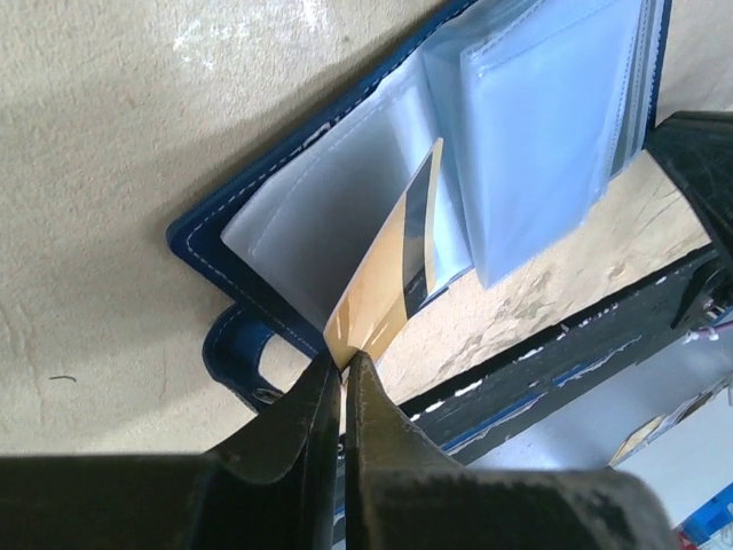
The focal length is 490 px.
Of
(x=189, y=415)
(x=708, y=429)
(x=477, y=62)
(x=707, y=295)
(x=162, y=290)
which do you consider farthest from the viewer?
(x=708, y=429)

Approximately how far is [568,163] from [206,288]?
0.12 metres

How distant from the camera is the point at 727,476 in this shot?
7.857 ft

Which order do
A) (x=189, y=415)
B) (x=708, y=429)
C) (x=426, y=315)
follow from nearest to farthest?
1. (x=189, y=415)
2. (x=426, y=315)
3. (x=708, y=429)

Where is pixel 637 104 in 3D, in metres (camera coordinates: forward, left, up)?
(0.163, -0.091, 0.057)

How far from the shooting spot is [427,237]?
0.455ft

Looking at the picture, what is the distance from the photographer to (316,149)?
0.382 feet

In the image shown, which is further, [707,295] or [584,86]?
[707,295]

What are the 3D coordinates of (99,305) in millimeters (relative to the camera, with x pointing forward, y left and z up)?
(124, 67, -8)

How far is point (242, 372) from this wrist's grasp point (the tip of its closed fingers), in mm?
37

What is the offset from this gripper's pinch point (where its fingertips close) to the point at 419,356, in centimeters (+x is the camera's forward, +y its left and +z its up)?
(8.2, -3.1, -1.3)

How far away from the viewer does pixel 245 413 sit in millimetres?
188

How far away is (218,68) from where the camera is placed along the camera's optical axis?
0.10m

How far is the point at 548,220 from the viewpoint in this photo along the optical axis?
0.569 feet

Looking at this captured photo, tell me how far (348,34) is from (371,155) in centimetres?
2.8

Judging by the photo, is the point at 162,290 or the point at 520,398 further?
the point at 520,398

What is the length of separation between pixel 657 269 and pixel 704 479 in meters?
2.73

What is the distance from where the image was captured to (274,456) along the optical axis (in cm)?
7.3

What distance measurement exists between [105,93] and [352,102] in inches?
2.01

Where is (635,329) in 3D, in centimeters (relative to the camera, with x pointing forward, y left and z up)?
(35.9, -19.8, -4.0)

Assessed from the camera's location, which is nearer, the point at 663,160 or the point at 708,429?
the point at 663,160

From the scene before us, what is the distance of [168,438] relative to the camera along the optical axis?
0.17 m

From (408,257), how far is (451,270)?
0.172ft

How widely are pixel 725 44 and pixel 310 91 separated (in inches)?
6.93

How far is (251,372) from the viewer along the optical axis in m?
0.16

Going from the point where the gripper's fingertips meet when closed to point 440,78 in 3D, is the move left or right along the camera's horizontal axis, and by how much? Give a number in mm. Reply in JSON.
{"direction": "right", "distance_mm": 24}

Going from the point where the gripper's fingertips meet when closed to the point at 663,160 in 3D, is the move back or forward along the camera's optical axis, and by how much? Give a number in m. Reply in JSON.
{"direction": "forward", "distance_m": 0.031}
